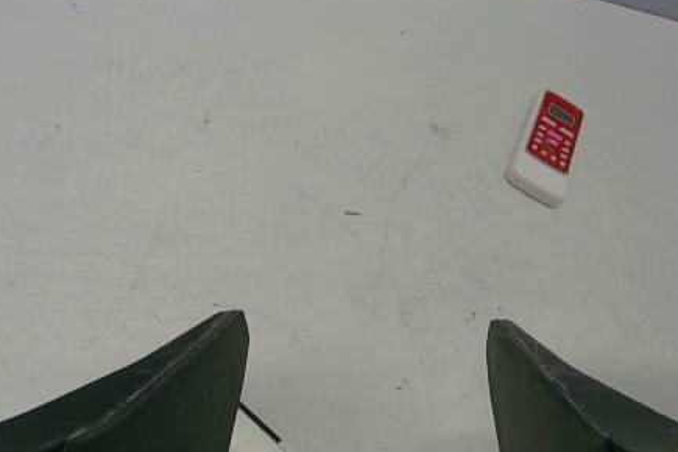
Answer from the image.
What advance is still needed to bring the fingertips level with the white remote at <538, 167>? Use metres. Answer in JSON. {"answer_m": 0.307}
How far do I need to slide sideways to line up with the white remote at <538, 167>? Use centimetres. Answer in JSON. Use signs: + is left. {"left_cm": -12.9}
